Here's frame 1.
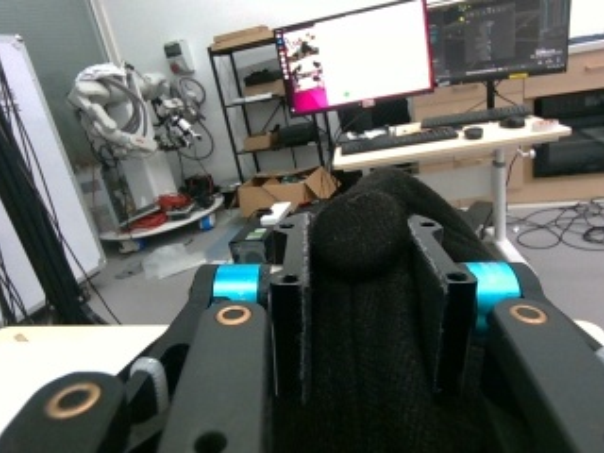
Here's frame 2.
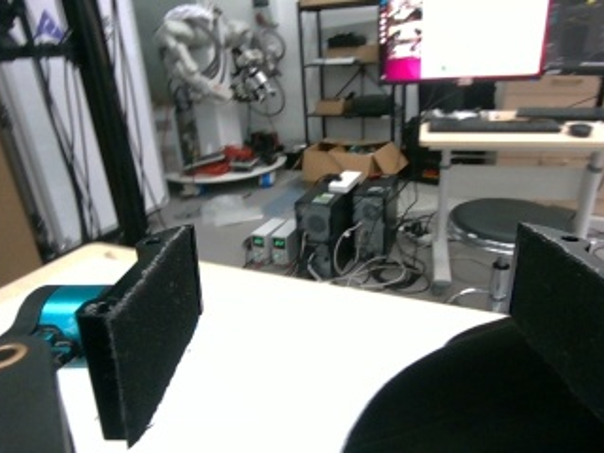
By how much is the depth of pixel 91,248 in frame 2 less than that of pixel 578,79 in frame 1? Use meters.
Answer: 1.38m
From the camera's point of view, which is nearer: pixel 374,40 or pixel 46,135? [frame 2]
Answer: pixel 46,135
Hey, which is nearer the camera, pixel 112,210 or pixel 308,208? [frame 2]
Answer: pixel 308,208
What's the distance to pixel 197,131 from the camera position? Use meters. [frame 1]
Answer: about 3.53m
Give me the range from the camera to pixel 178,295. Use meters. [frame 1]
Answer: about 2.21m
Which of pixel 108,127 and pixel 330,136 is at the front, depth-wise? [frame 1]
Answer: pixel 108,127
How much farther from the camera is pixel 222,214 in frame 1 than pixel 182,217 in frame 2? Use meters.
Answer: 0.79m
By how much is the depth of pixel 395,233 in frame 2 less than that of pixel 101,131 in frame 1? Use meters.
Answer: 0.74m
